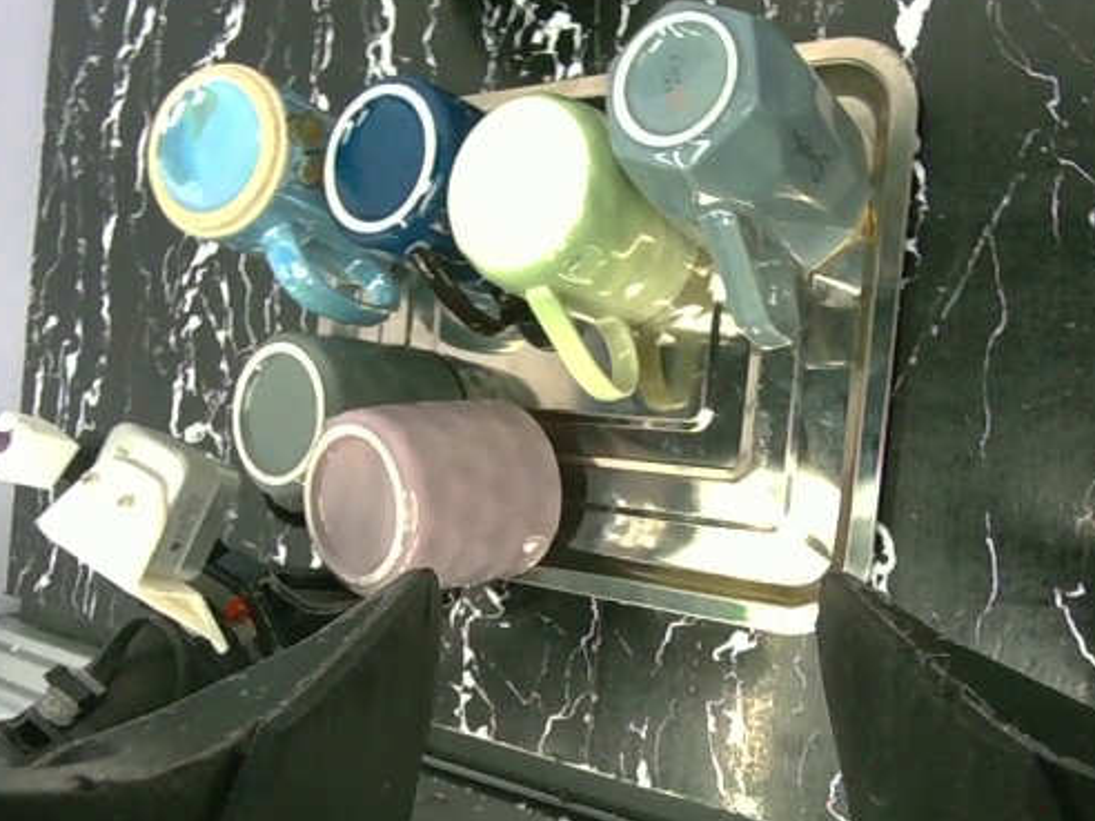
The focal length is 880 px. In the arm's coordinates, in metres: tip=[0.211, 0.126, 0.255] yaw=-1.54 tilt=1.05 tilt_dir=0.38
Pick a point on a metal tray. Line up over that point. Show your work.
Metal tray: pixel (775, 501)
Where the gripper would land: (937, 562)
Offset right in the picture ≈ -0.069 m
Offset up in the picture ≈ 0.027 m
Picture right, in the arm's axes = (cos(yaw), sin(yaw)) = (cos(-1.54), sin(-1.54)) = (0.031, -1.000)
Picture up, in the arm's axes = (-sin(yaw), cos(yaw)) = (1.000, 0.031)
Move = offset right · picture right + offset up · picture up = -0.069 · (0.031, -1.000) + 0.027 · (1.000, 0.031) = (0.025, 0.070) m
New position = tip + move = (0.211, 0.126) + (0.025, 0.070) = (0.236, 0.196) m
Distance to move = √(0.025² + 0.070²) = 0.074 m
Lined up before the move (within 0.02 m)? 0.074 ≥ 0.02, so no
